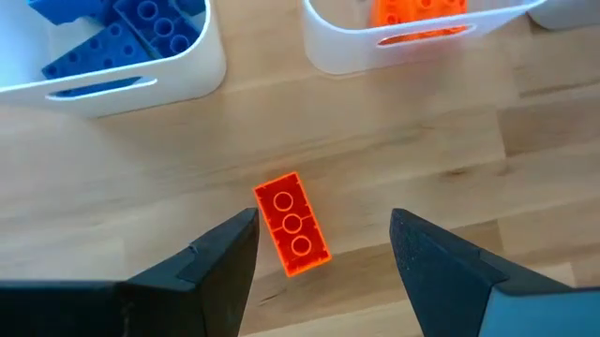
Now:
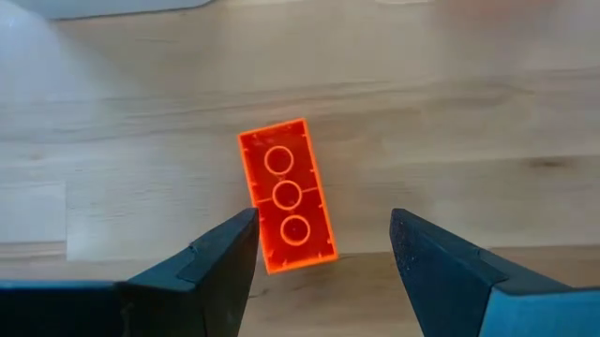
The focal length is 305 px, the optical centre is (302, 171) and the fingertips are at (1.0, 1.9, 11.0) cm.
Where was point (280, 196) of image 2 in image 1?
[288, 224]
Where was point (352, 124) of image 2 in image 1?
[326, 165]
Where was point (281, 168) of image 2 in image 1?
[285, 206]
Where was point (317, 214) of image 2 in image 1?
[314, 233]
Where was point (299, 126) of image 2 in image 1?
[293, 177]
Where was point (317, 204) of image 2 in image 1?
[312, 226]
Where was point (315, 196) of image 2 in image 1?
[310, 221]
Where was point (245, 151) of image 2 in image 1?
[259, 198]
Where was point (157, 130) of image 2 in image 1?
[187, 190]
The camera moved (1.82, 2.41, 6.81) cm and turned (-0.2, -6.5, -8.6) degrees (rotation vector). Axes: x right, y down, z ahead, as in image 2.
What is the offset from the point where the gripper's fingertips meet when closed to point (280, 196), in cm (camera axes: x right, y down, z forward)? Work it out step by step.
In image 1: (288, 224)
Lens distortion: small
With the camera's turn undone = (288, 224) rotated by (0.2, 6.5, 8.6) degrees = (315, 223)
Shift in x = 315 − 280 = 35 px
Pixels from centre = 315 − 302 = 13 px
Depth = (focal length × move right − pixels from centre × move ahead) / shift = (305 × 1.82 − 13 × 6.81) / 35 = (555.1 − 88.53) / 35 = 466.57 / 35 = 13.3 cm
Right of the camera = (x − centre x) × depth / focal length = (280 − 302) × 13.3 / 305 = -1.0 cm
Down from the camera = (y − centre y) × depth / focal length = (196 − 171) × 13.3 / 305 = 1.1 cm
Offset = (right, down, depth) − fingertips = (-1.0, 1.1, 13.3) − (1.0, 1.9, 11.0) = (-2.0, -0.8, 2.3) cm
Would closing now pinch that exact spot? no
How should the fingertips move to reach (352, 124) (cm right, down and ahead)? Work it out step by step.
In image 1: (326, 165)
Lens distortion: small
With the camera's turn undone = (326, 165) rotated by (0.2, 6.5, 8.6) degrees = (362, 170)
Shift in y = 170 − 124 = 46 px
Pixels from centre = 170 − 171 = -1 px
Depth = (focal length × move down − pixels from centre × move ahead) / shift = (305 × 2.41 − (-1) × 6.81) / 46 = (735.05 − (-6.81)) / 46 = 741.86 / 46 = 16.1 cm
Right of the camera = (x − centre x) × depth / focal length = (352 − 302) × 16.1 / 305 = 2.6 cm
Down from the camera = (y − centre y) × depth / focal length = (124 − 171) × 16.1 / 305 = -2.5 cm
Offset = (right, down, depth) − fingertips = (2.6, -2.5, 16.1) − (1.0, 1.9, 11.0) = (1.6, -4.4, 5.1) cm
Would closing now pinch that exact spot? no
